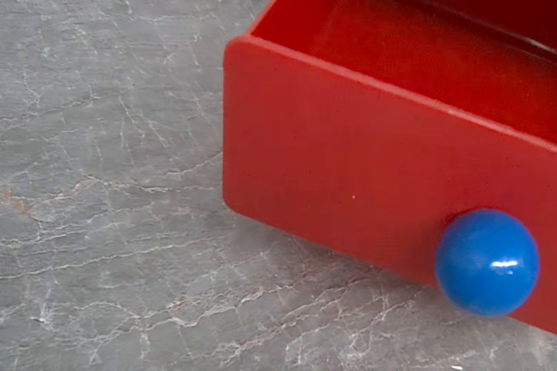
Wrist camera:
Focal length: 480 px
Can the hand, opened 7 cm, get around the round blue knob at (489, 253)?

Yes

